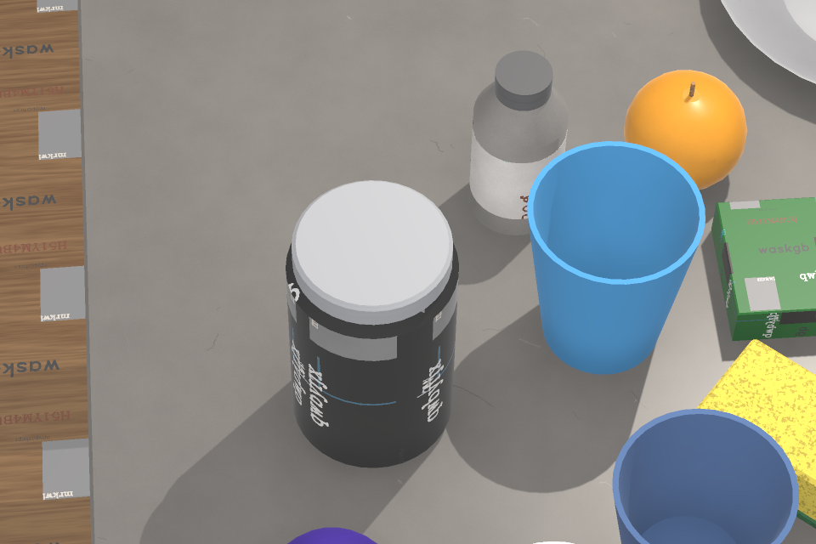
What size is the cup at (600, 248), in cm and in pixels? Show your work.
Real size: about 12.3 cm
Opposite edges: (555, 354), (645, 146)
Apparent size = sqrt((645 - 555)^2 + (354 - 146)^2) = 227 px
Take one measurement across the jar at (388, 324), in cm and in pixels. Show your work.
Real size: about 8.1 cm
Opposite edges: (288, 324), (456, 324)
Apparent size = 456 - 288 = 168 px
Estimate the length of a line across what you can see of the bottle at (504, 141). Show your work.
Real size: about 4.9 cm
Opposite edges: (472, 139), (564, 146)
Apparent size = sqrt((564 - 472)^2 + (146 - 139)^2) = 92 px
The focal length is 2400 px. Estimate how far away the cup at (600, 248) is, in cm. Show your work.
Distance = focal length * real size / apparent size = 2400 * 12.3 / 227 = 130.0 cm
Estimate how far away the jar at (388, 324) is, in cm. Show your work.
Distance = focal length * real size / apparent size = 2400 * 8.1 / 168 = 115.7 cm
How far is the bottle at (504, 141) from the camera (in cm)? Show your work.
Distance = focal length * real size / apparent size = 2400 * 4.9 / 92 = 127.8 cm
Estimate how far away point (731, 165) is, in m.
1.31
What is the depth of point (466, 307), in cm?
128.9
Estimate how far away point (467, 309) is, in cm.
128.8
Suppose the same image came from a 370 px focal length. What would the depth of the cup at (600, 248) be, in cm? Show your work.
Distance = focal length * real size / apparent size = 370 * 12.3 / 227 = 20.0 cm
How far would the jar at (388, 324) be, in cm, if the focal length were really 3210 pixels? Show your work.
Distance = focal length * real size / apparent size = 3210 * 8.1 / 168 = 154.8 cm
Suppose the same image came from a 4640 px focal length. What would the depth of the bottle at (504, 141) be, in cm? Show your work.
Distance = focal length * real size / apparent size = 4640 * 4.9 / 92 = 247.1 cm
